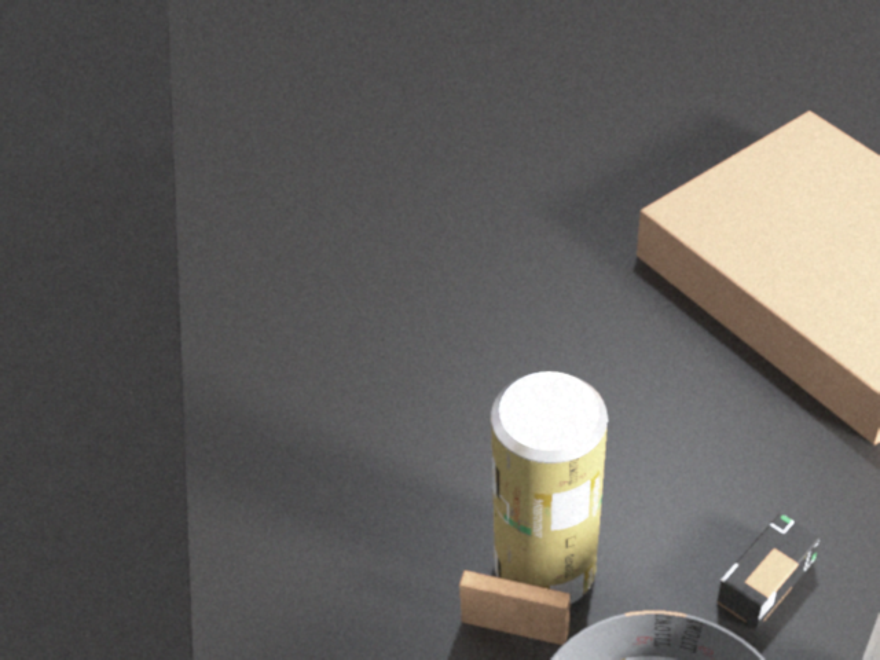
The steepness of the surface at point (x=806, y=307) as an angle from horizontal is 0 degrees.
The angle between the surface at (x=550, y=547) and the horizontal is 90 degrees.
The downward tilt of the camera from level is 48 degrees.
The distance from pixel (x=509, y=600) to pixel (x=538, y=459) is 10.0 cm.
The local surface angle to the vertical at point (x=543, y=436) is 90 degrees.
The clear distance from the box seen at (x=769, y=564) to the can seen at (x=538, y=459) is 6.3 cm.
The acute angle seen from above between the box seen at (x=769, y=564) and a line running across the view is 48 degrees.
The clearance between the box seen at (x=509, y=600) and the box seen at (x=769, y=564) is 7.8 cm.
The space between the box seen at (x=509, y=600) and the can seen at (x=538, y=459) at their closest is 0.6 cm.
